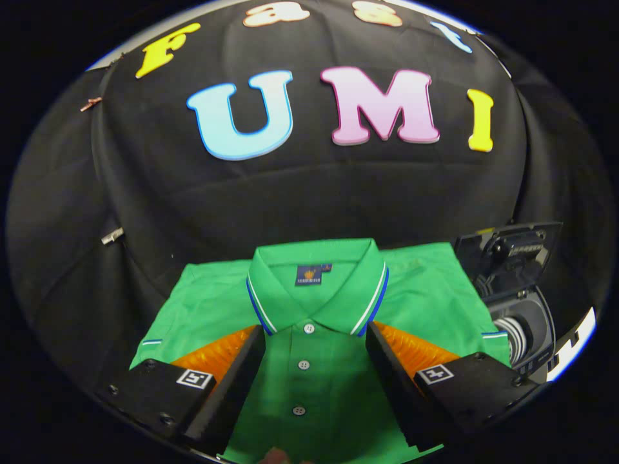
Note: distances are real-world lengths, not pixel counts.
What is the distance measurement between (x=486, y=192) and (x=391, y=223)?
1.552ft

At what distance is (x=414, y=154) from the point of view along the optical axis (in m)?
0.58

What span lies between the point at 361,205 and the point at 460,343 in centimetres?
60.1

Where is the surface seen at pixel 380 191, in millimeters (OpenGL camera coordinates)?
(232, 153, -655)

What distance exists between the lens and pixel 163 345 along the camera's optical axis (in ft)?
0.51

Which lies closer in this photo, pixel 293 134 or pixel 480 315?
pixel 480 315

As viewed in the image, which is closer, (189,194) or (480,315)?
(480,315)

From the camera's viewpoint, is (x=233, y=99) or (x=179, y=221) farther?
(x=179, y=221)

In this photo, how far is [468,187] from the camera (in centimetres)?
62.7

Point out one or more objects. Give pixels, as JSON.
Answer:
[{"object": "green polo shirt", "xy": [316, 322]}]

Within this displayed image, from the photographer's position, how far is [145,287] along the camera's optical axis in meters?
0.76

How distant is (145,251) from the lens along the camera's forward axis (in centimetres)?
72.1

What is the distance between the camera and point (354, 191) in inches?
25.74

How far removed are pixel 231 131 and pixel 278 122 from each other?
0.465 feet

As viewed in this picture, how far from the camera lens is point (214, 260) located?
2.617 feet

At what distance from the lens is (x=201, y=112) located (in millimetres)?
477

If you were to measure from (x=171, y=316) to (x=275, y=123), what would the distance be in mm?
582

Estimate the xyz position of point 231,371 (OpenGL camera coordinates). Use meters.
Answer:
(-0.039, -0.078, -0.076)
